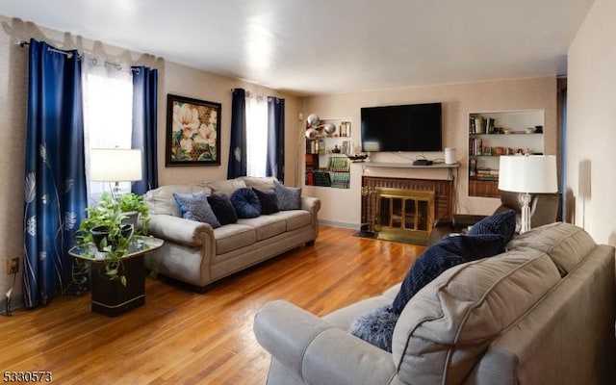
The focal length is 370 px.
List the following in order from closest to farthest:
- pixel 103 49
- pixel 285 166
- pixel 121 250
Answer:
pixel 121 250
pixel 103 49
pixel 285 166

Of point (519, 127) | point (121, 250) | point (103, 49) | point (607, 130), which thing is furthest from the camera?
point (519, 127)

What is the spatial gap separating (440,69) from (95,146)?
3.96 meters

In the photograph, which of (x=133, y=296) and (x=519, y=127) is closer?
(x=133, y=296)

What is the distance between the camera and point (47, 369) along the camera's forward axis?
85.5 inches

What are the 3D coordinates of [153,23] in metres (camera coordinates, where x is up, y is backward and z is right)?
(1.40, -3.04, -1.28)

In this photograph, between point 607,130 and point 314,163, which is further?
point 314,163

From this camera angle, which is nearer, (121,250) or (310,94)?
(121,250)

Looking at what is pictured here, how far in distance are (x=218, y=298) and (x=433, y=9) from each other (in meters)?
2.92

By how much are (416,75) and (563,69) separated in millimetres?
1696

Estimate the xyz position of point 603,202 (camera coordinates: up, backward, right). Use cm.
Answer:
(-6, -226, 182)

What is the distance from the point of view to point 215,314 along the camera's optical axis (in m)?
2.96

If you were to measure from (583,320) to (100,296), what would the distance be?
10.2 feet

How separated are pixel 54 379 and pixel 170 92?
10.3 ft

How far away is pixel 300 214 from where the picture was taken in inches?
188

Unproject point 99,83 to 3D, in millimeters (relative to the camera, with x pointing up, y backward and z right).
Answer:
(1066, -3578, -2034)

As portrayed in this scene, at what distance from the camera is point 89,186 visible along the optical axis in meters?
3.52

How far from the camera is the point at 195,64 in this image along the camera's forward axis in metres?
4.41

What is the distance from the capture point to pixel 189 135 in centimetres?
454

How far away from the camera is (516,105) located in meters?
4.94

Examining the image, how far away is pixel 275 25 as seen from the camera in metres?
3.03

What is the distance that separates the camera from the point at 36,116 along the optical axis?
299 centimetres

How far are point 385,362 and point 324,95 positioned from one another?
5813 millimetres
